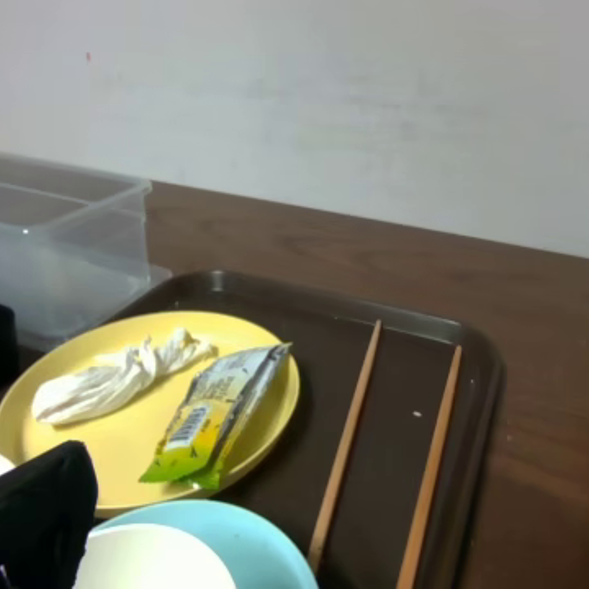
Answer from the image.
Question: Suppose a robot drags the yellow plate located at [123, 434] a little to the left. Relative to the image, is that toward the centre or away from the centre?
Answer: away from the centre

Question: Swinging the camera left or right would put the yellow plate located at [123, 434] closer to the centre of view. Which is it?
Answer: left

